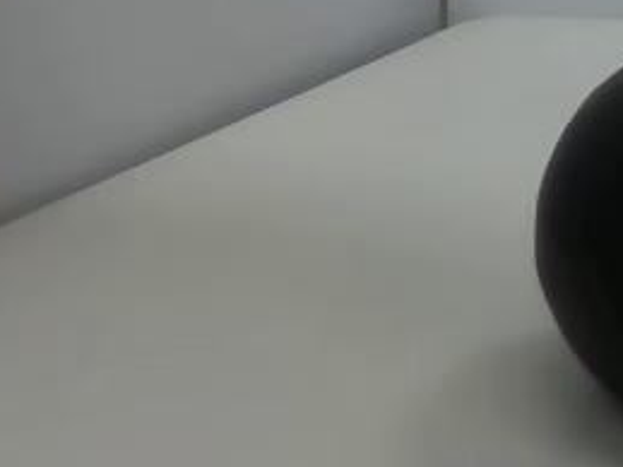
Query: In this picture, how far from the camera is the spot at pixel (131, 400)?
Result: Roughly 40.3 centimetres
Query: How far does the camera sit from the spot at pixel (383, 237)?
Result: Roughly 52.4 centimetres
Query: Need depth of the spot at pixel (157, 290) from the camera.
Result: Roughly 48.4 centimetres
Query: Next: the spot at pixel (564, 393) or the spot at pixel (477, 220), which is closer to the camera?
Result: The spot at pixel (564, 393)
Query: Tell which is farther away: the spot at pixel (359, 229) or the spot at pixel (179, 102).
Result: The spot at pixel (179, 102)
Query: Q: distance between the spot at pixel (477, 220) and the spot at pixel (564, 393)?
Result: Roughly 14.6 centimetres
